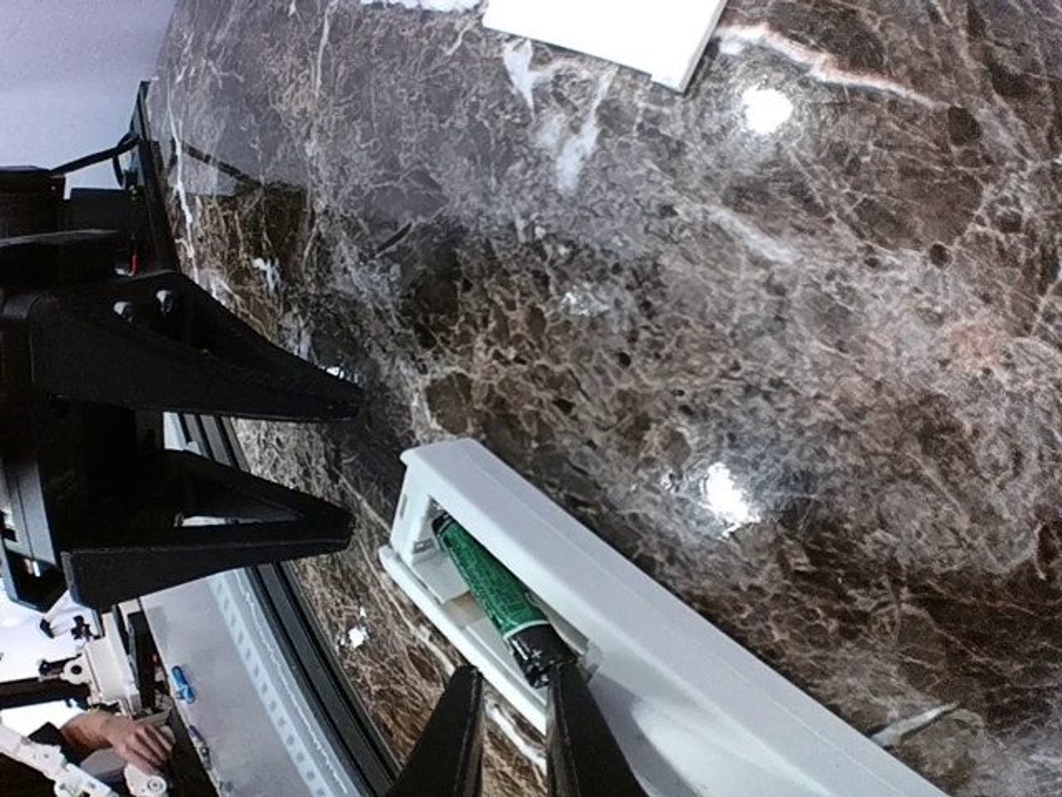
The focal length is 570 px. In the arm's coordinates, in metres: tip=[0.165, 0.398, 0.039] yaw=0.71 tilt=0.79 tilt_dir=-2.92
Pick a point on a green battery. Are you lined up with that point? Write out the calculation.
Green battery: pixel (536, 646)
Spot straight below the gripper: (602, 632)
Error right in the image ≈ 0.004 m
Error up in the image ≈ 0.011 m (measured parallel to the ground, though from here the point appears below the landing spot)
Image right, in the arm's axes = (cos(yaw), sin(yaw)) = (cos(0.71), sin(0.71)) = (0.758, 0.652)
Image up, in the arm's axes = (-sin(yaw), cos(yaw)) = (-0.652, 0.758)
Move = error right × image right + error up × image up = 0.004 × (0.758, 0.652) + 0.011 × (-0.652, 0.758) = (-0.004, 0.011) m
New position = tip + move = (0.165, 0.398) + (-0.004, 0.011) = (0.161, 0.409) m
Length of the move = √((-0.004)² + 0.011²) = 0.012 m
Lined up (within 0.02 m)? 0.012 < 0.02, so yes
